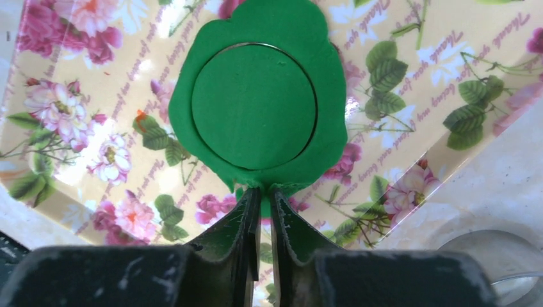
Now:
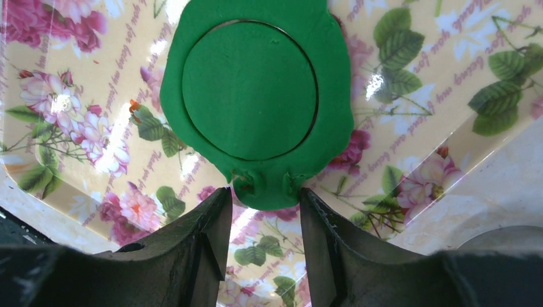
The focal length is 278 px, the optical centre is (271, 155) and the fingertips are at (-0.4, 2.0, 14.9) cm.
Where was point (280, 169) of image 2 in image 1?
[278, 178]
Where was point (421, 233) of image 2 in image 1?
[404, 238]
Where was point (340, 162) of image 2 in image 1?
[334, 172]
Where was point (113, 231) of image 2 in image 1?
[106, 240]
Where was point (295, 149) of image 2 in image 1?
[294, 160]
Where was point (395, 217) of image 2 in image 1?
[382, 222]
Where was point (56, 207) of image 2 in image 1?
[48, 216]
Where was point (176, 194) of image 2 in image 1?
[175, 203]
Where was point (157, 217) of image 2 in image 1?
[153, 225]
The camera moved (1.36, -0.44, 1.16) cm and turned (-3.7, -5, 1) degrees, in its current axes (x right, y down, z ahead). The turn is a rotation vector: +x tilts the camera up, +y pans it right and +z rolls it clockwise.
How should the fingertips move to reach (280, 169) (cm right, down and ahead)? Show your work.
Same point in image 1: (278, 178)
Lens distortion: small
Corrected for the turn = (278, 178) rotated by (3.7, 5, -1) degrees = (303, 160)
Parallax in x = 303 - 280 = 23 px
Pixels from centre = 303 - 271 = 32 px
Depth = (focal length * move right - pixels from centre * move ahead) / parallax = (278 * 1.36 - 32 * 1.16) / 23 = (378.08 - 37.12) / 23 = 340.96 / 23 = 14.8 cm
Right of the camera = (x - centre x) * depth / focal length = (280 - 271) * 14.8 / 278 = 0.5 cm
Down from the camera = (y - centre y) * depth / focal length = (169 - 155) * 14.8 / 278 = 0.7 cm
Offset = (right, down, depth) - fingertips = (0.5, 0.7, 14.8) - (-0.4, 2.0, 14.9) = (0.9, -1.3, -0.1) cm
If I closed now, would that point be between the fingertips? maybe
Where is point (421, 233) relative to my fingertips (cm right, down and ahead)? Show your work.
Same point in image 1: (404, 238)
Lens distortion: small
Corrected for the turn = (404, 238) rotated by (3.7, 5, -1) degrees = (434, 220)
Parallax in x = 434 - 421 = 13 px
Pixels from centre = 434 - 271 = 163 px
Depth = (focal length * move right - pixels from centre * move ahead) / parallax = (278 * 1.36 - 163 * 1.16) / 13 = (378.08 - 189.08) / 13 = 189 / 13 = 14.5 cm
Right of the camera = (x - centre x) * depth / focal length = (421 - 271) * 14.5 / 278 = 7.8 cm
Down from the camera = (y - centre y) * depth / focal length = (233 - 155) * 14.5 / 278 = 4.1 cm
Offset = (right, down, depth) - fingertips = (7.8, 4.1, 14.5) - (-0.4, 2.0, 14.9) = (8.2, 2.1, -0.4) cm
If I closed now, would that point be between the fingertips? no
